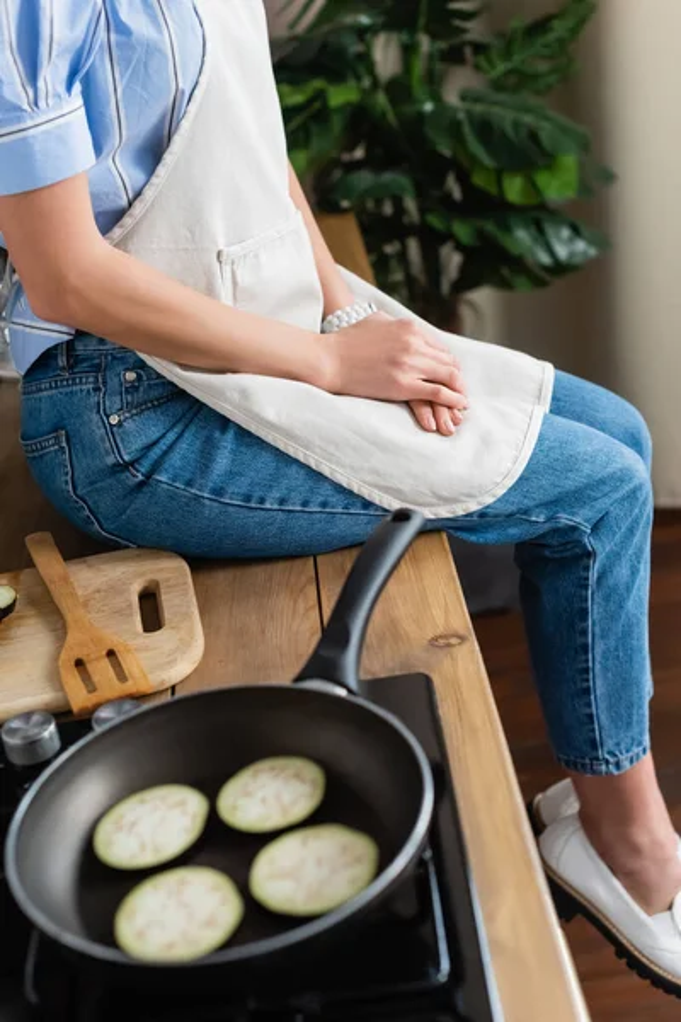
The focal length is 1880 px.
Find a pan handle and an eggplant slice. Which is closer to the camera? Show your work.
Pan handle: at (361, 602), depth ≈ 149.4 cm
Eggplant slice: at (179, 915), depth ≈ 133.1 cm
Depths: 133.1 < 149.4
Closer: eggplant slice
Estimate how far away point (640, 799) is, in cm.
205.0
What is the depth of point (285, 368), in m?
1.904
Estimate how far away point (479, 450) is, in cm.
186.9
